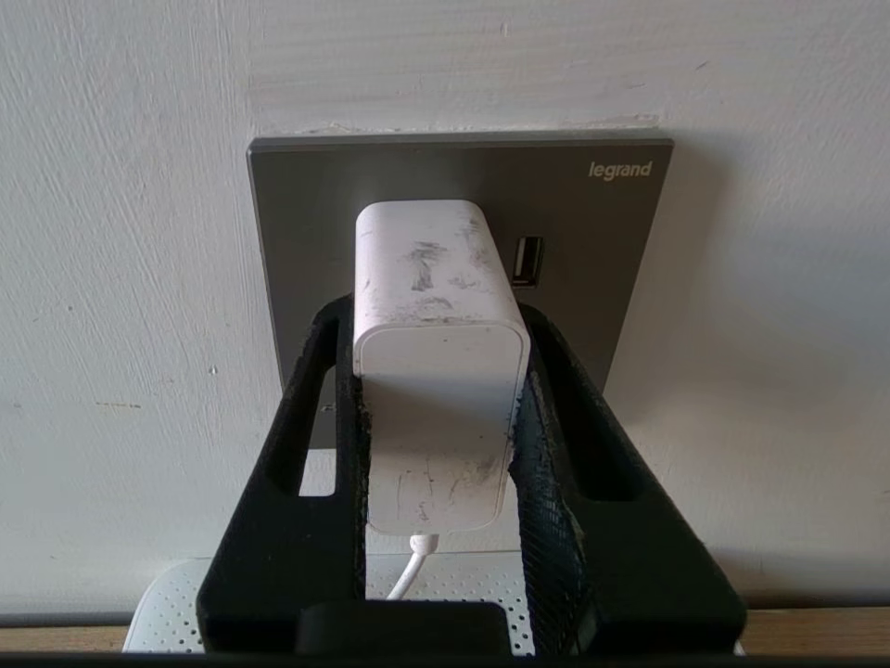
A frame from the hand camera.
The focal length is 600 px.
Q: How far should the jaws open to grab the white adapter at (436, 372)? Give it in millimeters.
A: approx. 30 mm
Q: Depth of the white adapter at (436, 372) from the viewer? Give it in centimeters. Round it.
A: approx. 10 cm
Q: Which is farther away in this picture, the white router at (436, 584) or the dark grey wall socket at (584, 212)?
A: the white router
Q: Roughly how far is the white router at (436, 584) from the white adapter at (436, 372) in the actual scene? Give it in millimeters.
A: approx. 133 mm
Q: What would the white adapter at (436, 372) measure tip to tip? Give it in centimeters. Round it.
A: approx. 7 cm
